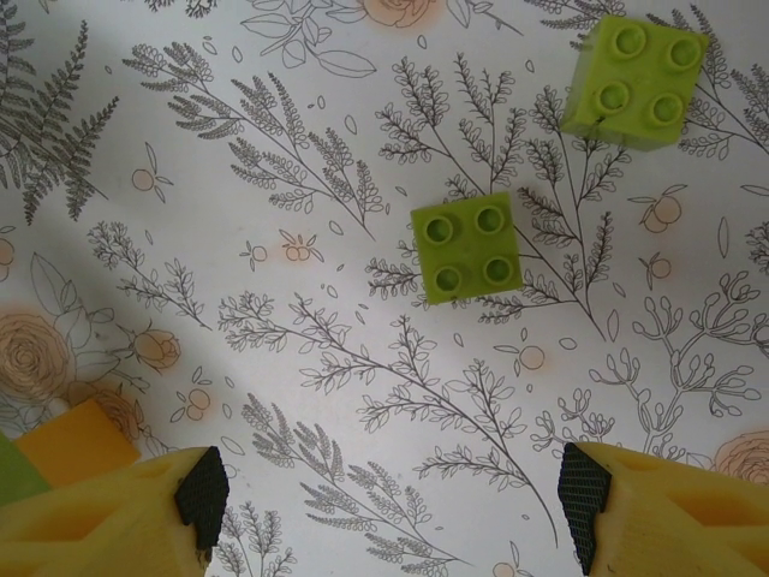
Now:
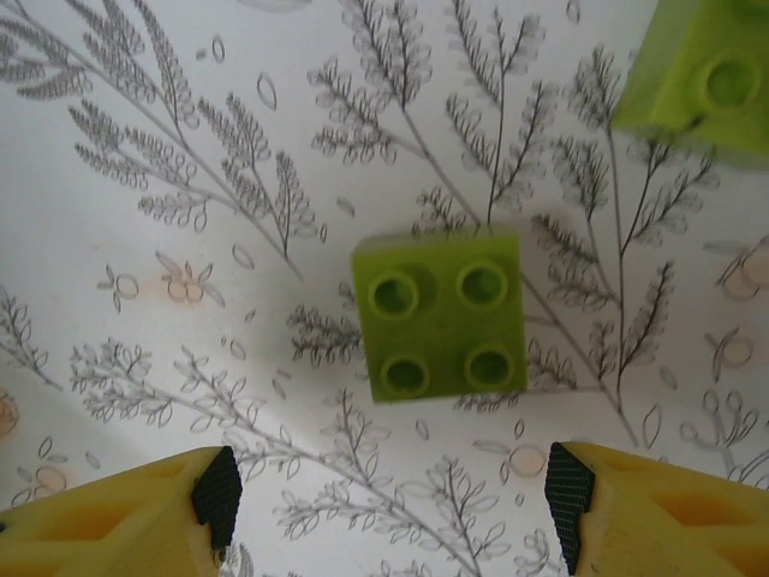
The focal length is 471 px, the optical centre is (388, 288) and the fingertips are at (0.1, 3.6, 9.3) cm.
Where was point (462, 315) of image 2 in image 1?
[479, 240]
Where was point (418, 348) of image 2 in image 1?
[454, 263]
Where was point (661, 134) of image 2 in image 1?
[591, 133]
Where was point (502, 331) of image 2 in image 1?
[504, 249]
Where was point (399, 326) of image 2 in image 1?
[442, 248]
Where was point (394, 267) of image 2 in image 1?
[437, 214]
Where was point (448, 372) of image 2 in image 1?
[473, 277]
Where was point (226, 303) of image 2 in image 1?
[324, 259]
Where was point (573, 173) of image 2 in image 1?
[540, 160]
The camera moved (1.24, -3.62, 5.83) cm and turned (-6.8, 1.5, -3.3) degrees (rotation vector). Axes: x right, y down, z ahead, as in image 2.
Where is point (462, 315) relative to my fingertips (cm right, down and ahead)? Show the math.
Match in image 1: (479, 240)
Lens distortion: small
Corrected for the turn = (479, 240) rotated by (6.8, -1.5, 3.3) degrees = (472, 188)
Shift in y = 188 - 315 = -127 px
Pixels from centre = 188 - 288 = -100 px
Depth = (focal length × move down - pixels from centre × move ahead) / shift = (471 × (-3.62) - (-100) × 5.83) / (-127) = (-1705.02 - (-583)) / (-127) = -1122.02 / (-127) = 8.8 cm
Right of the camera = (x - centre x) × depth / focal length = (462 - 388) × 8.8 / 471 = 1.4 cm
Down from the camera = (y - centre y) × depth / focal length = (315 - 288) × 8.8 / 471 = 0.5 cm
From the fingertips = (right, down, depth) - fingertips = (1.4, 0.5, 8.8) - (0.1, 3.6, 9.3) = (1.3, -3.1, -0.5) cm
Would the fingertips close on that exact spot? no
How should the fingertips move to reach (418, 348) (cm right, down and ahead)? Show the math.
Match in image 1: (454, 263)
Lens distortion: small
Corrected for the turn = (454, 263) rotated by (6.8, -1.5, 3.3) degrees = (445, 210)
Shift in y = 210 - 348 = -138 px
Pixels from centre = 210 - 288 = -78 px
Depth = (focal length × move down - pixels from centre × move ahead) / shift = (471 × (-3.62) - (-78) × 5.83) / (-138) = (-1705.02 - (-454.74)) / (-138) = -1250.28 / (-138) = 9.1 cm
Right of the camera = (x - centre x) × depth / focal length = (418 - 388) × 9.1 / 471 = 0.6 cm
Down from the camera = (y - centre y) × depth / focal length = (348 - 288) × 9.1 / 471 = 1.2 cm
From the fingertips = (right, down, depth) - fingertips = (0.6, 1.2, 9.1) - (0.1, 3.6, 9.3) = (0.5, -2.4, -0.2) cm
Would the fingertips close on that exact spot? no
